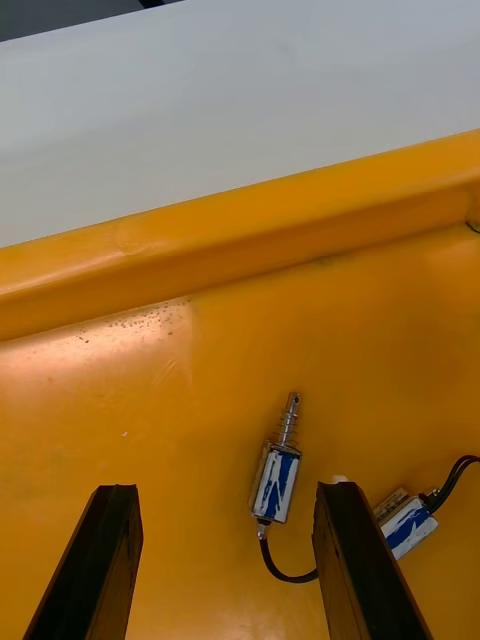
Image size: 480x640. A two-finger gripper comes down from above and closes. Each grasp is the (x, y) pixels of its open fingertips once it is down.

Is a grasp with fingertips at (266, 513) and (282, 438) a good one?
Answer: No

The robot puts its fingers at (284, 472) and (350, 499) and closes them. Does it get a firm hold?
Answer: No

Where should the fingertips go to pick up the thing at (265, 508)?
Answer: [[234, 454], [319, 478]]

